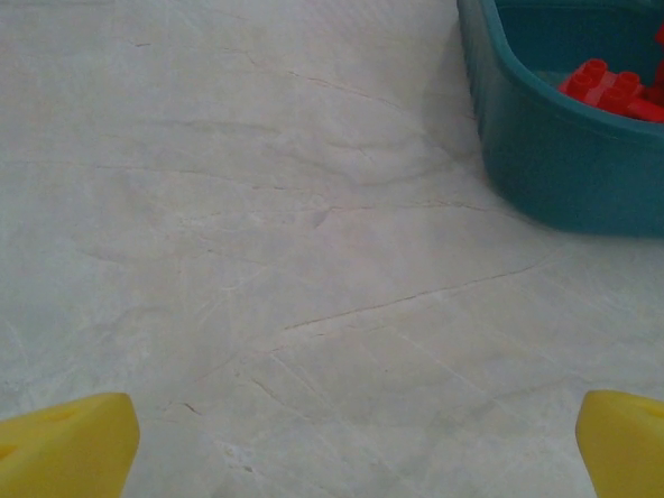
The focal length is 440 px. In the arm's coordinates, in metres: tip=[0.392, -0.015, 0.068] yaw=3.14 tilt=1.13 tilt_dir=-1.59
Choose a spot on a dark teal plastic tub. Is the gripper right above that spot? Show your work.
Dark teal plastic tub: pixel (584, 169)
Going straight down, the gripper lands at: (348, 470)
Gap right in the image ~ 0.078 m
Gap up in the image ~ 0.082 m
Image right, in the arm's axes = (cos(yaw), sin(yaw)) = (cos(3.14), sin(3.14)) = (-1.000, 0.002)
Image up, in the arm's axes = (-sin(yaw), cos(yaw)) = (-0.002, -1.000)
Move = gap right * image right + gap up * image up = 0.078 * (-1.000, 0.002) + 0.082 * (-0.002, -1.000) = (-0.078, -0.082) m
New position = tip + move = (0.392, -0.015) + (-0.078, -0.082) = (0.314, -0.097) m
Distance to move = sqrt((-0.078)**2 + (-0.082)**2) = 0.113 m
Lined up (within 0.02 m)? 0.113 >= 0.02, so no
